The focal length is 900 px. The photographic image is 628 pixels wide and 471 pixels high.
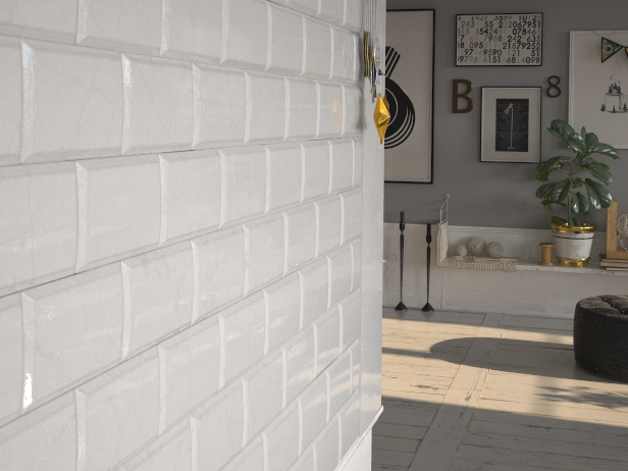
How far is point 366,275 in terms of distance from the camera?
7.27ft

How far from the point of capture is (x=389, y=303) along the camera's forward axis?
21.5 ft

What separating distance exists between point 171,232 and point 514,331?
4.90 meters

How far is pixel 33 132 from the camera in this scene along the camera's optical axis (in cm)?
86

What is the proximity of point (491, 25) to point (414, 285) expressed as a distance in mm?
1917

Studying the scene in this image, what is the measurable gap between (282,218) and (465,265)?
4630mm

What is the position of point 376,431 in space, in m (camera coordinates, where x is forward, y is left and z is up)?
(4.01, -0.27, -0.84)

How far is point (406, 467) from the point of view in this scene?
3616mm

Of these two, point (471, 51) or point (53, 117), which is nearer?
point (53, 117)

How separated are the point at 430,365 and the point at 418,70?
2.25 metres

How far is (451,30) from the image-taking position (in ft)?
20.4

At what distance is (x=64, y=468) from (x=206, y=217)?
1.37 ft

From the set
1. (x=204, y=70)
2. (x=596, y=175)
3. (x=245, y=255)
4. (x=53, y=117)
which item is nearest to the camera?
(x=53, y=117)

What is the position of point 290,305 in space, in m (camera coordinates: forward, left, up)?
(1.64, 0.04, -0.12)

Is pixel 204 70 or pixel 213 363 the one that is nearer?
pixel 204 70

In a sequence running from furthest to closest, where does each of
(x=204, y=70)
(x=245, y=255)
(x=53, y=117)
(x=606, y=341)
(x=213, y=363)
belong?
(x=606, y=341)
(x=245, y=255)
(x=213, y=363)
(x=204, y=70)
(x=53, y=117)

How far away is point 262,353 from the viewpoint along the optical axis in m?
1.52

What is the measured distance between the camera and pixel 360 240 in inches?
85.2

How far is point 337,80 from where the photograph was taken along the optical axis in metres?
1.90

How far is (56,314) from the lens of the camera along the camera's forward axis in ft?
3.03

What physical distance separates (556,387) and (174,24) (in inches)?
154

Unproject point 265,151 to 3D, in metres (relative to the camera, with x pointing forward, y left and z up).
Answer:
(1.50, 0.08, 0.14)

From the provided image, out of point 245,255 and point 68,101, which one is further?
point 245,255
